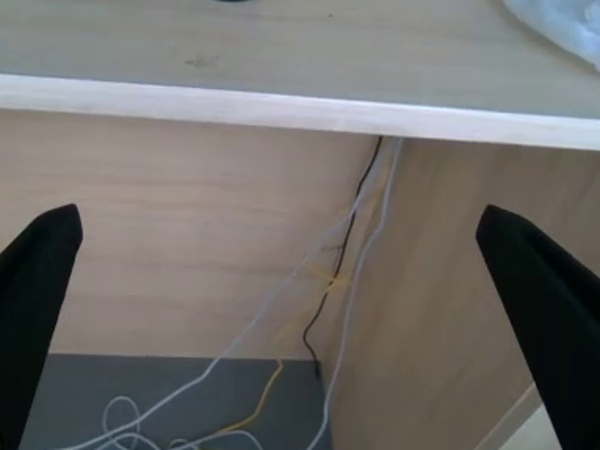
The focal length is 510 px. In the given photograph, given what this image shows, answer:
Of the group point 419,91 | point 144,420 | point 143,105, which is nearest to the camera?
point 143,105

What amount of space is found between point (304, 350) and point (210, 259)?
361mm

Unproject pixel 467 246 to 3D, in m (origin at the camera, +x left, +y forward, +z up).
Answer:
(-0.205, 0.653, -0.027)

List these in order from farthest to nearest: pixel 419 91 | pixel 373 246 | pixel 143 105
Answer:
pixel 373 246, pixel 419 91, pixel 143 105

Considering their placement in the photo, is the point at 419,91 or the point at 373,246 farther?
the point at 373,246

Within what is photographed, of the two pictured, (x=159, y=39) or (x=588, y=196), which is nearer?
(x=159, y=39)

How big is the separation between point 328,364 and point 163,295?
1.348 ft

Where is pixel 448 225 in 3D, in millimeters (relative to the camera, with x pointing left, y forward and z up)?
(-196, 703, 0)

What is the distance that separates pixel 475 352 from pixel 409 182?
29.2 centimetres

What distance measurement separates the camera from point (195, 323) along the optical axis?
3.636 ft

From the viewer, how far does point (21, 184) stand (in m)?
0.813

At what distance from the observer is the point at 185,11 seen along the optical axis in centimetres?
33.3

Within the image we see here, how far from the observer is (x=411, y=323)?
79.5 centimetres

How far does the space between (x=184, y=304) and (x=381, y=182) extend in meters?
0.484

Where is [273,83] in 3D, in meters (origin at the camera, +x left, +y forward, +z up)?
(0.014, 0.264, 0.072)

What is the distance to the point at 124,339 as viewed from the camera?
111.9 centimetres

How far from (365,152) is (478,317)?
0.355 meters

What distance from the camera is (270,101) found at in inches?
9.94

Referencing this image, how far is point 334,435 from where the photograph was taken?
1118 mm

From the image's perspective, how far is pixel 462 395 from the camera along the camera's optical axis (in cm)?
65.1

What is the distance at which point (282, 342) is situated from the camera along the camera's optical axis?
3.847 ft

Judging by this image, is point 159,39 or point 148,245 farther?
point 148,245

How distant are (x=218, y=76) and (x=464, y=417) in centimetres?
55.1
